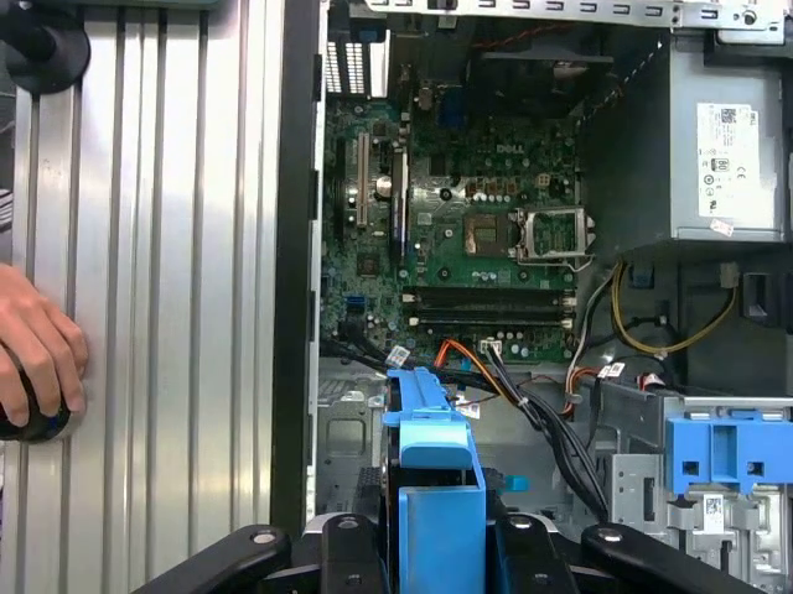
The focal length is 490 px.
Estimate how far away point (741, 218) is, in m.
0.327
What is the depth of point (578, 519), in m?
0.446
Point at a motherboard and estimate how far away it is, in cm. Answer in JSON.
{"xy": [455, 225], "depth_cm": 46.3}
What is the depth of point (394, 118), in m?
0.464
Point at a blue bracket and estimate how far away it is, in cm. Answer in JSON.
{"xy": [739, 451], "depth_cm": 30.8}
